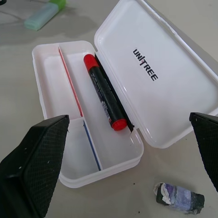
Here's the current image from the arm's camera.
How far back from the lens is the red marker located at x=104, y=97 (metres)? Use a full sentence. The estimated depth of the red marker located at x=104, y=97 from the camera is 0.200m.
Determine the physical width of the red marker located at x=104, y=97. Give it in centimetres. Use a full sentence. The estimated width of the red marker located at x=104, y=97 is 1.5cm.
